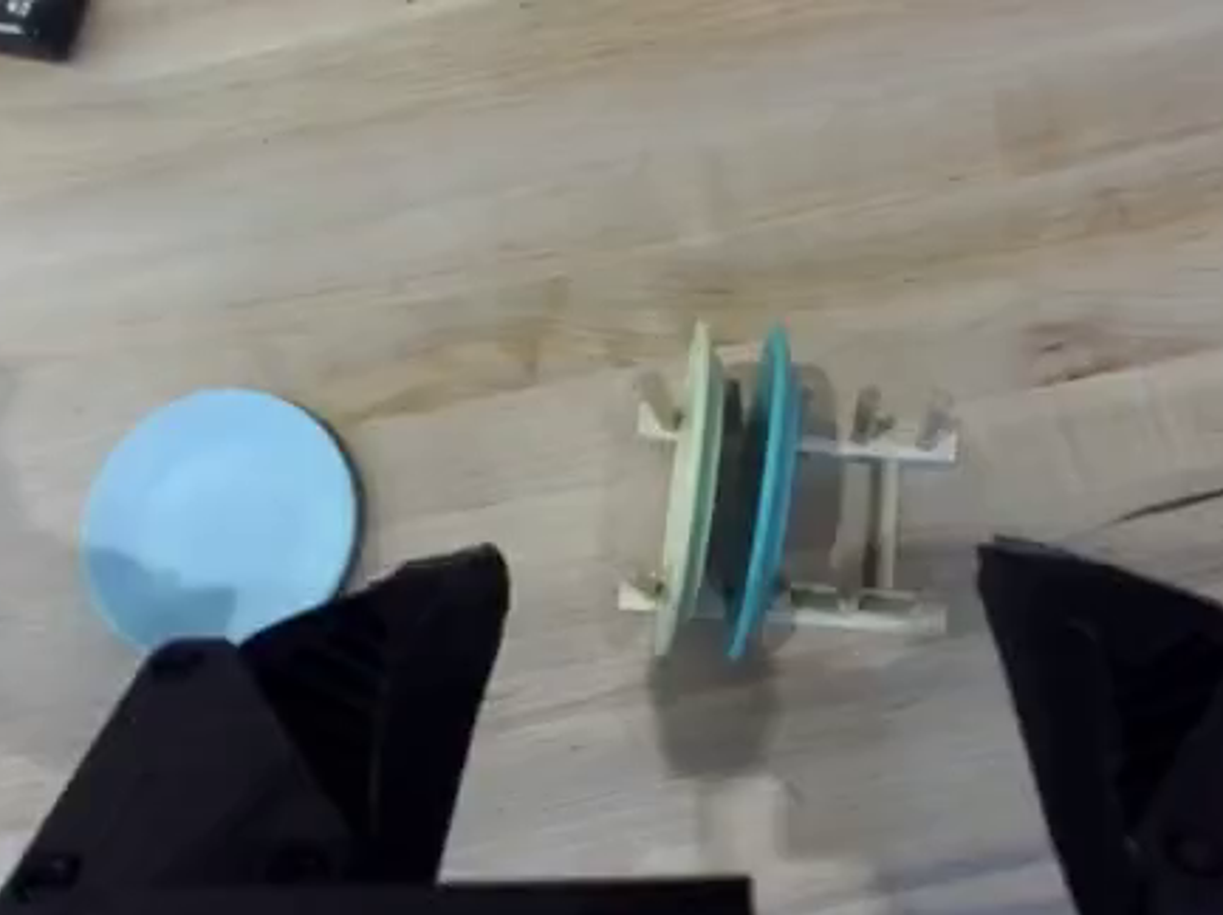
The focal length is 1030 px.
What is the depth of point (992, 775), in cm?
39.3
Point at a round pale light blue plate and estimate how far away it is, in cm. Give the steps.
Position in the image: (224, 495)
Endpoints: (85, 577), (344, 457)
Size in the image = sqrt((344 - 85)^2 + (577 - 457)^2) = 285 px
Actual size: about 11.7 cm
Depth = focal length * actual size / size in the image = 1030 * 11.7 / 285 = 42.3 cm
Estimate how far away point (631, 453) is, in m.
0.425
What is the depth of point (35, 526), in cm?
43.5
